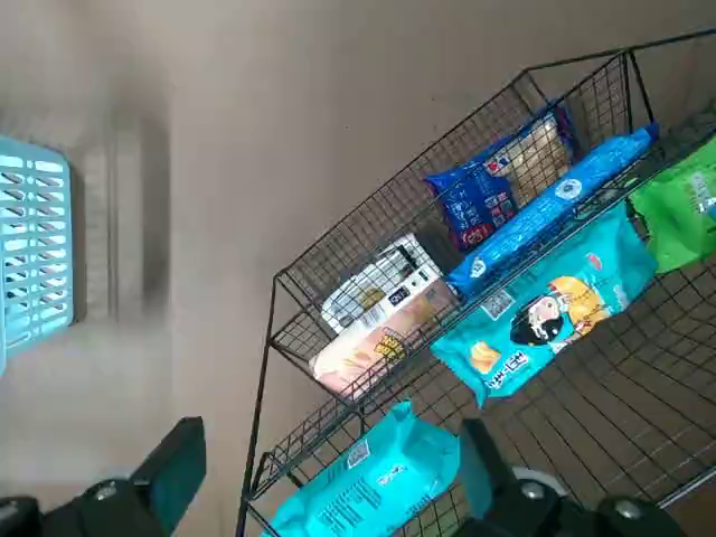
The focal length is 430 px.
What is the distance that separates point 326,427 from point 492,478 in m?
0.137

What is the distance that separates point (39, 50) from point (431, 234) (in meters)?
0.593

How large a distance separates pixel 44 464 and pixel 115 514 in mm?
787

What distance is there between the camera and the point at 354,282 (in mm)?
568

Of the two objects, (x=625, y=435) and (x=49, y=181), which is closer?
(x=49, y=181)

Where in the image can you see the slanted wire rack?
[380,214]

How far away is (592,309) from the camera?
0.717 feet

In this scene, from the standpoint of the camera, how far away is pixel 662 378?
614mm

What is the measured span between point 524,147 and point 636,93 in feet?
0.569

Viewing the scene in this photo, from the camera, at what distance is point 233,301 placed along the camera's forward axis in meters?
0.629

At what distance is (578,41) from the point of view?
1.827 ft

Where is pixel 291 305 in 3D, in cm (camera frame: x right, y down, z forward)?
(-9.8, 5.1, 62.5)

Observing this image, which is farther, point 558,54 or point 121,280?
point 121,280

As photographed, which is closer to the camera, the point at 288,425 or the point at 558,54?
the point at 558,54

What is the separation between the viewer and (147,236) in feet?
2.037

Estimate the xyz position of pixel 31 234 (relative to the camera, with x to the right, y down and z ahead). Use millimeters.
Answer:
(-425, -47, 557)

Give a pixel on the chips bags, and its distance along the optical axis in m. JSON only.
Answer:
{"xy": [548, 319], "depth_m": 0.221}

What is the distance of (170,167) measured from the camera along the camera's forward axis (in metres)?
0.606

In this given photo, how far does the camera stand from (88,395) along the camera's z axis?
659 mm
